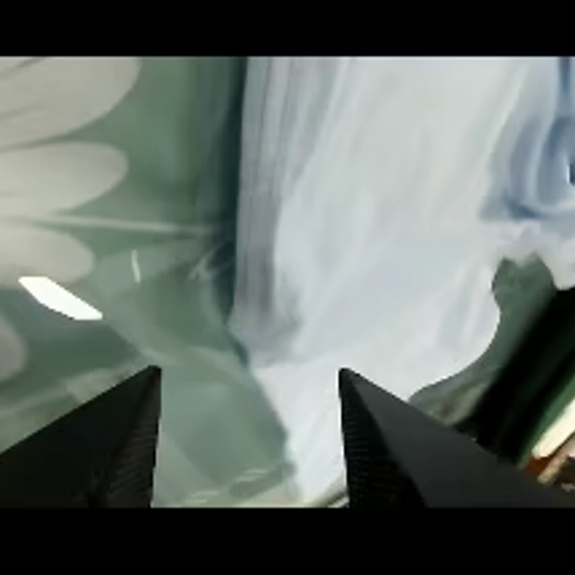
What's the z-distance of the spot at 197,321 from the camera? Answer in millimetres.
The spot at 197,321 sits about 186 millimetres away.
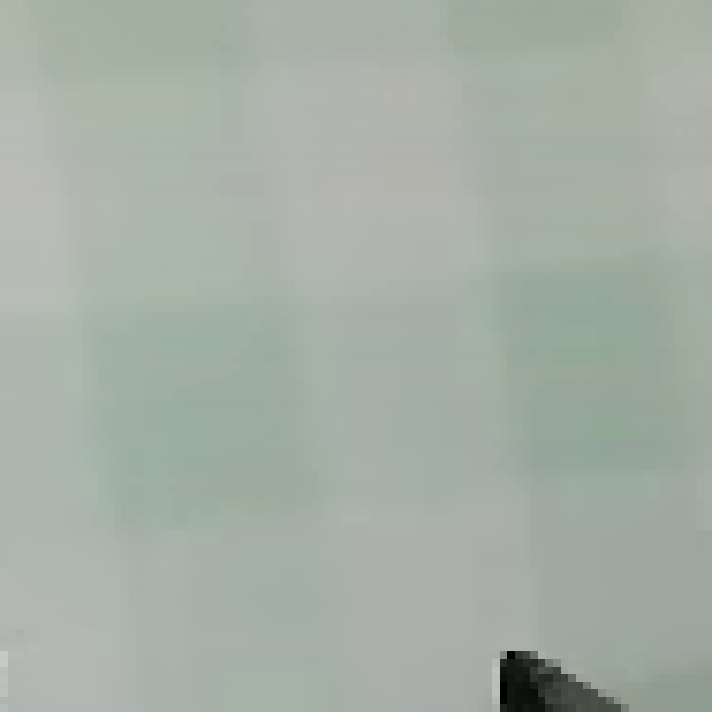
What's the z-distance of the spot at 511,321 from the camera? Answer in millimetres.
The spot at 511,321 sits about 349 millimetres away.
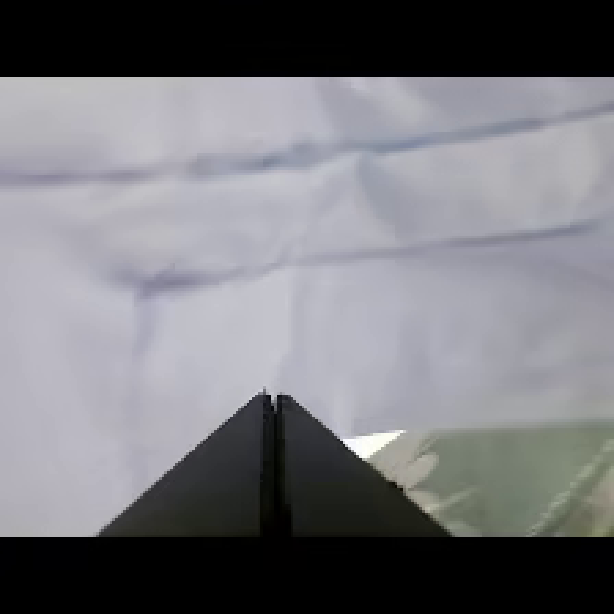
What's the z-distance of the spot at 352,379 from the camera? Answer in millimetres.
The spot at 352,379 sits about 340 millimetres away.
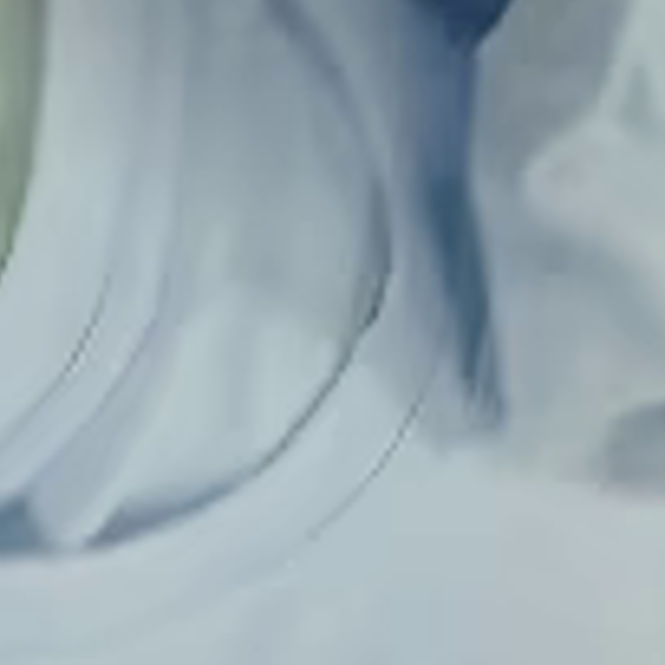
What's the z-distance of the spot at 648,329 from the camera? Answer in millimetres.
The spot at 648,329 sits about 407 millimetres away.
